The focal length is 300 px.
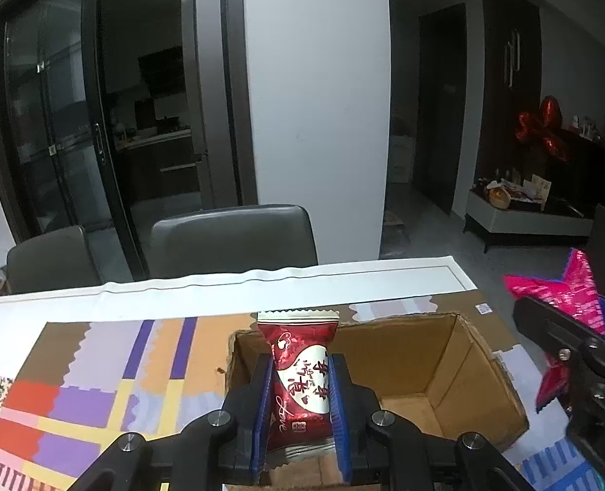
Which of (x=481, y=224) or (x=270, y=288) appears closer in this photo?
(x=270, y=288)

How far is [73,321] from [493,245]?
8.722ft

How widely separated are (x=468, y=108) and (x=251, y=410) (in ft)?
8.96

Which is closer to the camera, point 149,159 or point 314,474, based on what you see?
point 314,474

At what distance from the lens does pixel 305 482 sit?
9.54 inches

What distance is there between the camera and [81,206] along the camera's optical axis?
52.42 inches

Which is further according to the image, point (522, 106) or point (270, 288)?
point (522, 106)

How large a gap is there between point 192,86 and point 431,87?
8.242 ft

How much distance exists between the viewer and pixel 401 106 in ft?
10.21

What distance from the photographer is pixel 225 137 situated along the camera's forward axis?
4.207 ft

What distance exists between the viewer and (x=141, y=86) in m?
2.77

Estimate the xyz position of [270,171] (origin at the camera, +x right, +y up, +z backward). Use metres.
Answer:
(-0.135, 0.324, -1.269)

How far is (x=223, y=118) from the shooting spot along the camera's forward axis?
1.24m

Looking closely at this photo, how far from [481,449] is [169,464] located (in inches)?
3.23

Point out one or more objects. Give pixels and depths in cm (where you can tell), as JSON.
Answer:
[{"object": "dark red snack packet", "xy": [301, 384], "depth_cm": 10.0}, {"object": "open cardboard box", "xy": [469, 388], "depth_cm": 24.2}, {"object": "pink packet", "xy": [567, 290]}, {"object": "patterned cloth", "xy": [75, 393], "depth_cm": 33.2}]

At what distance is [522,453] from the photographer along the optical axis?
0.23m

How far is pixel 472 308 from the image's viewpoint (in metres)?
0.49

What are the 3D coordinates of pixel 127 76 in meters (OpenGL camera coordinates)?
(-1.930, 1.998, -2.562)
